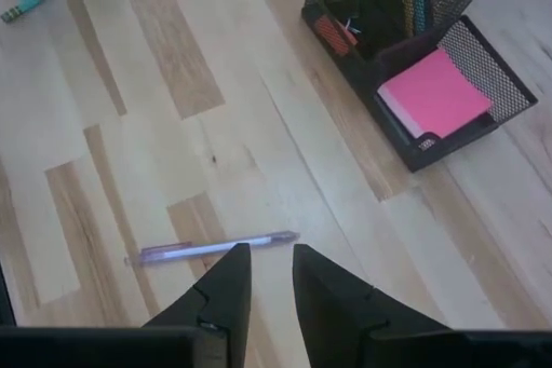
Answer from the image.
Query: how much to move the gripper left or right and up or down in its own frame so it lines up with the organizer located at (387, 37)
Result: Right by 0.134 meters, then up by 0.082 meters.
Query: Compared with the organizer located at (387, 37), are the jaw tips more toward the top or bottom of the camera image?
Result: Bottom.
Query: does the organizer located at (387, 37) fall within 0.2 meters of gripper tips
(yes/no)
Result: No.
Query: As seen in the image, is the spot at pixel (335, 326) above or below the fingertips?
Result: Below.
